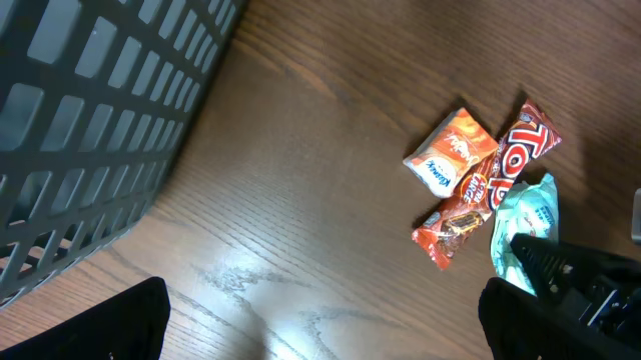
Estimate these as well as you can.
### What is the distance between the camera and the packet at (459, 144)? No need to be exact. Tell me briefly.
The estimated depth of the packet at (459, 144) from the camera is 30 cm.

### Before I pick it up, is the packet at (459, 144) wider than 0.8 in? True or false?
true

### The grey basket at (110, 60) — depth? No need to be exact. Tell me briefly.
In this image, the depth of the grey basket at (110, 60) is roughly 15 cm.

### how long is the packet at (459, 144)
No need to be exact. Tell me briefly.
The length of the packet at (459, 144) is about 7 cm.

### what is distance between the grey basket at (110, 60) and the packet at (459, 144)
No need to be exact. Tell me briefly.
The distance from the grey basket at (110, 60) to the packet at (459, 144) is 27 cm.

